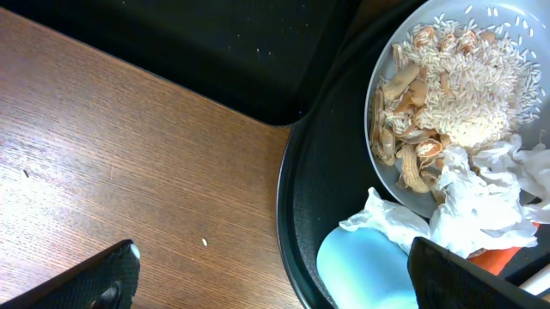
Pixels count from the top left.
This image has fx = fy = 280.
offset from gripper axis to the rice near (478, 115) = 155 mm to the right, 7 mm up
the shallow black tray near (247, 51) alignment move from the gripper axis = 21 mm to the left, 50 mm up
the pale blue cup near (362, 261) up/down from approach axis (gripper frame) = 88 mm down
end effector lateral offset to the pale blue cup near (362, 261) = 65 mm to the right
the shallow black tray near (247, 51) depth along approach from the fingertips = 156 mm
